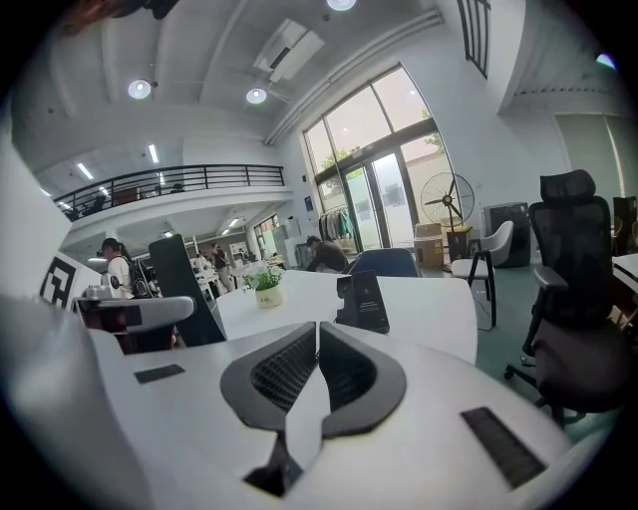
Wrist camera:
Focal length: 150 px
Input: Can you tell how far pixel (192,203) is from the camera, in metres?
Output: About 3.070 metres.
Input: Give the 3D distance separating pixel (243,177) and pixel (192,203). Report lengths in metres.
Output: About 1.733 metres.
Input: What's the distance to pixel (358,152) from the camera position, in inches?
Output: About 129.3 inches.
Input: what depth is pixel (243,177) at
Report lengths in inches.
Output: About 162.8 inches.
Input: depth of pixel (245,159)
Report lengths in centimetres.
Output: About 421.6 centimetres.
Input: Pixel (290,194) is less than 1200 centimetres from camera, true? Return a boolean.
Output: True
